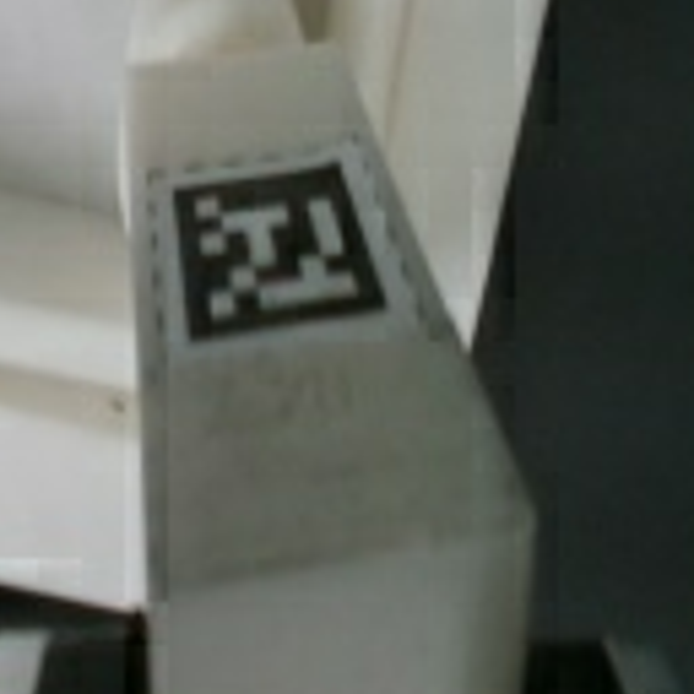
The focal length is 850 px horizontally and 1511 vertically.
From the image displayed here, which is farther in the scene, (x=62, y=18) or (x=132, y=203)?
(x=62, y=18)

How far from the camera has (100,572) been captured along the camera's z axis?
14.8 cm

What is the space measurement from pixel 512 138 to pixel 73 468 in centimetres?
7.9

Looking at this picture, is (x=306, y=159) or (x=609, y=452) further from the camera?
(x=609, y=452)

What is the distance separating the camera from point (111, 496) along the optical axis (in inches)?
5.67

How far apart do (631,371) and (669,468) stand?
1.8cm

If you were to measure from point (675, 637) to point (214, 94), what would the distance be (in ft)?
0.499

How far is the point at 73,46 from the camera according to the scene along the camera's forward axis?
149mm

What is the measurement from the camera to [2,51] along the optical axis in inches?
5.80

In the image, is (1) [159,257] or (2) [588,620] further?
(2) [588,620]

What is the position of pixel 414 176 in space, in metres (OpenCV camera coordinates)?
(0.011, -0.016, 0.140)

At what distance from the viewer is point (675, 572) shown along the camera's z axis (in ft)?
0.684

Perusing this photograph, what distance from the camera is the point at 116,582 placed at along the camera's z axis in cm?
14.9

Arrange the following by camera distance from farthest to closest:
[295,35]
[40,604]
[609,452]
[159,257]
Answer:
[609,452] → [40,604] → [295,35] → [159,257]

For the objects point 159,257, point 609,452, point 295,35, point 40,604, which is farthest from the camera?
point 609,452

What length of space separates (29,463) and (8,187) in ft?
0.106

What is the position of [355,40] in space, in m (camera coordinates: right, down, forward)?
(0.001, -0.028, 0.138)

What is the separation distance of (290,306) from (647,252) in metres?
0.122

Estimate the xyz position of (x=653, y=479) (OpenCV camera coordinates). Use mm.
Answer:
(68, 16, 200)

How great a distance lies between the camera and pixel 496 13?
13.4 cm

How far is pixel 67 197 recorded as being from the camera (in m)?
0.156

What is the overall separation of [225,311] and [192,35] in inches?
2.24

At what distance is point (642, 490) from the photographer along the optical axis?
0.201 meters
